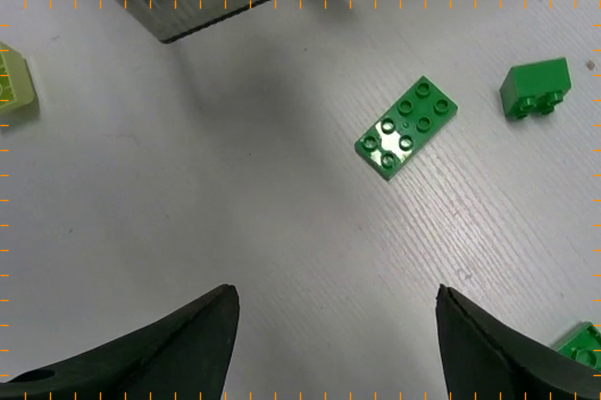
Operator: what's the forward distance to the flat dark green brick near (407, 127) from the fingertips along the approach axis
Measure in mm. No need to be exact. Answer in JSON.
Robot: {"estimate_mm": 160}
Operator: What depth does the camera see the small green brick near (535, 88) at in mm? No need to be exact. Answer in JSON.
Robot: {"estimate_mm": 260}
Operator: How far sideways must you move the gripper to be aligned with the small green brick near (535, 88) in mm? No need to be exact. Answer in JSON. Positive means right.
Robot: {"right_mm": 110}
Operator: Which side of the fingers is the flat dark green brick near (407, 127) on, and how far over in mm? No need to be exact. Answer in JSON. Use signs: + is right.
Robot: {"right_mm": 38}
